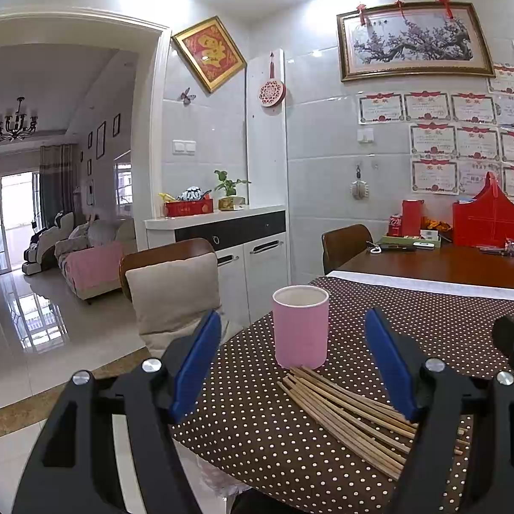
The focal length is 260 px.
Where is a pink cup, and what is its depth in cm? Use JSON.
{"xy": [300, 307], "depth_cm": 33.4}
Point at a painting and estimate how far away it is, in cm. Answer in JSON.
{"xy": [205, 45], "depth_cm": 134.4}
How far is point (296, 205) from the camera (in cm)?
177.9
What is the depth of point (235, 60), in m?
1.60
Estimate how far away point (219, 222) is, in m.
1.30
